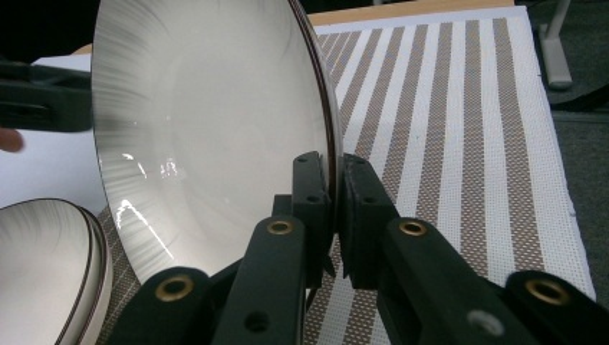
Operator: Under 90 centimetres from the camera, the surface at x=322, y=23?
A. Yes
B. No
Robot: A. Yes
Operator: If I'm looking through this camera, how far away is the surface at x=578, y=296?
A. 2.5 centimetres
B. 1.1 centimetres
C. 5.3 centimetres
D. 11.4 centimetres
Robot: C. 5.3 centimetres
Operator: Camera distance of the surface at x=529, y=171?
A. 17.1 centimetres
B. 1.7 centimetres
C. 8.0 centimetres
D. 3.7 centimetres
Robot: A. 17.1 centimetres
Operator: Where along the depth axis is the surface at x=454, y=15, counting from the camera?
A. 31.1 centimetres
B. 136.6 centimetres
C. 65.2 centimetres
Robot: A. 31.1 centimetres
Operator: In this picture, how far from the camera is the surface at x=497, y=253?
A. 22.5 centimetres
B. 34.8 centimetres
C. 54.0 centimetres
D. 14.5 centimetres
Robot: D. 14.5 centimetres
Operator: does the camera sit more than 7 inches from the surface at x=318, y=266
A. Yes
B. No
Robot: B. No
